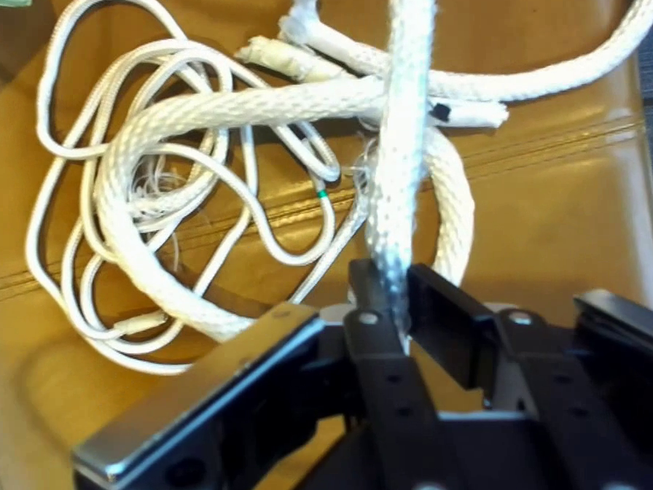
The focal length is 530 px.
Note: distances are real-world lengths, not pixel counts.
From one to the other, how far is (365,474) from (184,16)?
263 millimetres

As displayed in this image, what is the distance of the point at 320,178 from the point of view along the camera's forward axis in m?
0.290

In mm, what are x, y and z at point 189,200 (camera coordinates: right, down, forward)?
(-75, -24, 287)

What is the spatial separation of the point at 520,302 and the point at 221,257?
0.167 m

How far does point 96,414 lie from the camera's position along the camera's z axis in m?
0.306

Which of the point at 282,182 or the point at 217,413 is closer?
the point at 217,413

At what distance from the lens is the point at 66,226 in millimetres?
291

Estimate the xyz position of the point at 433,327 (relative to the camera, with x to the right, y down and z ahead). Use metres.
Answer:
(0.030, 0.023, 0.152)

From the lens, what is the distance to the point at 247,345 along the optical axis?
0.373 feet

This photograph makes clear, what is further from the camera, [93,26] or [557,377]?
[93,26]

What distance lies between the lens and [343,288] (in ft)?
0.982

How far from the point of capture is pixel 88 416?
12.05 inches

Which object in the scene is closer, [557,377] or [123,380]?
[557,377]

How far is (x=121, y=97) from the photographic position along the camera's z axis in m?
0.281

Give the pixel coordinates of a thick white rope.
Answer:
(405, 117)

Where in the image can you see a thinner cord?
[46, 102]

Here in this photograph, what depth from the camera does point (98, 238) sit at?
284 millimetres

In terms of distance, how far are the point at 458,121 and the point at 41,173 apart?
0.743ft

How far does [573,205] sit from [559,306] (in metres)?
0.056
